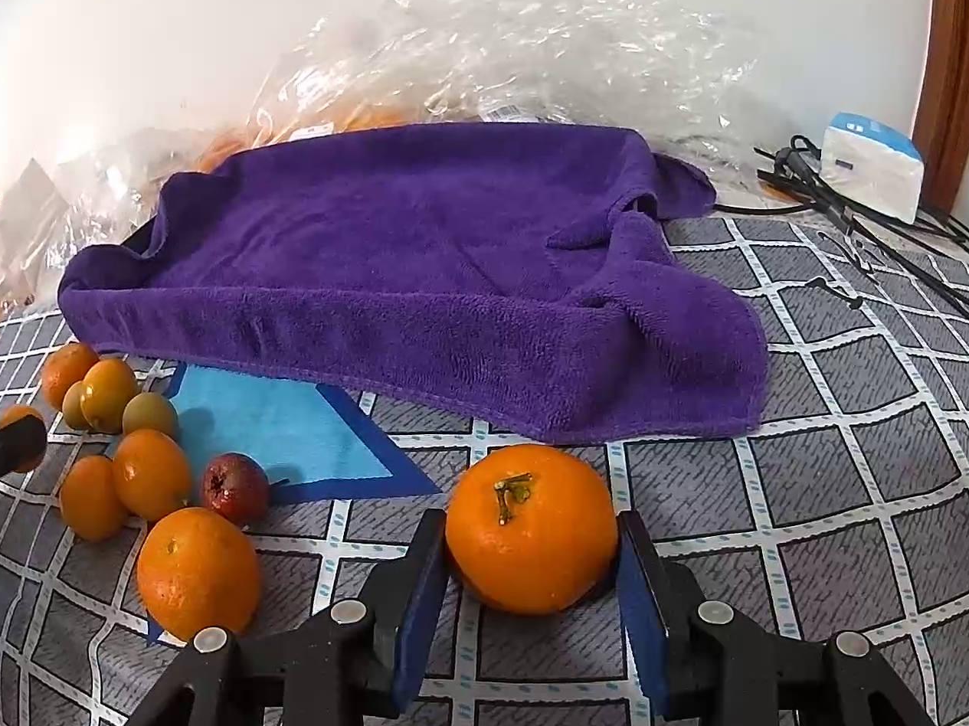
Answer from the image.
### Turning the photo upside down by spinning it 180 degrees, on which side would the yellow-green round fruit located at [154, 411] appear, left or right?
Right.

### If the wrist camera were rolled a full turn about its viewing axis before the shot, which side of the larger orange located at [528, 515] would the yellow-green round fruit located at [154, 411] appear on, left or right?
Left.

